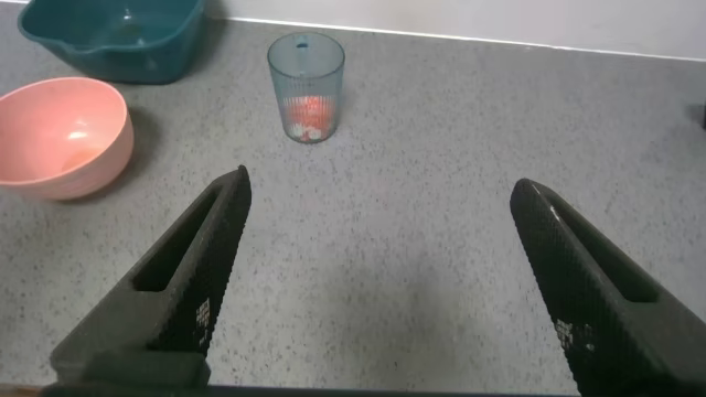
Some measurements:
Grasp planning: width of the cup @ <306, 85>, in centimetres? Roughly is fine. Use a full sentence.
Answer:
The physical width of the cup @ <306, 85> comes out to 7 centimetres.
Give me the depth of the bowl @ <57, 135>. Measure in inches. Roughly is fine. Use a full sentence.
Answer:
Measured from the camera, the bowl @ <57, 135> is 16 inches away.
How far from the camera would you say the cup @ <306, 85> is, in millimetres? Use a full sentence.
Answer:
The camera sees the cup @ <306, 85> at a depth of 376 millimetres.
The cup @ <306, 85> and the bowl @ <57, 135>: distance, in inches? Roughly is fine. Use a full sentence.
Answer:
The distance separating the cup @ <306, 85> and the bowl @ <57, 135> is roughly 12 inches.
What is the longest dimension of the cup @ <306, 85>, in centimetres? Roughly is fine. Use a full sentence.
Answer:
The true length of the cup @ <306, 85>, not its pixel size, is 13 centimetres.
